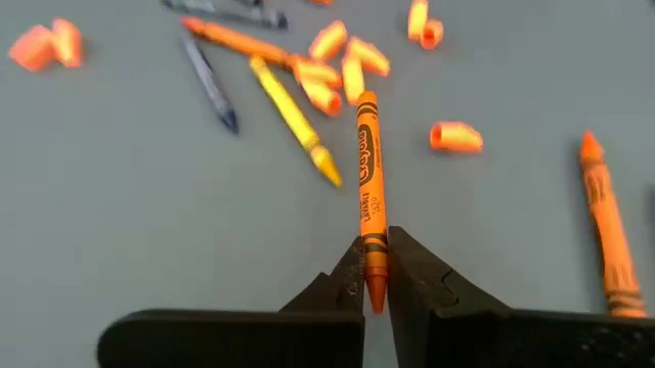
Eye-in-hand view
Question: what is distance of the orange crayon at [368, 174] to the camera
[centimeters]
Answer: ~11 cm

Question: Estimate how far from the lens point [453, 178] is. [centimeters]
Answer: ~15 cm

Question: Camera distance of point [264, 272]? [centimeters]
Answer: ~13 cm

Question: Checking: how far is point [82, 226] from my camera right now? [centimeters]
Answer: ~14 cm

Question: Compute the depth of point [251, 169] in camera coordinates. [centimeters]
Answer: ~15 cm

Question: Tell me how far it is between the orange crayon at [368, 174] and point [135, 65]. [centimeters]
Answer: ~17 cm

Question: I'd like the distance from the camera to point [225, 296]. [centimeters]
Answer: ~12 cm

Question: i need the depth for point [135, 65]
[centimeters]
Answer: ~20 cm

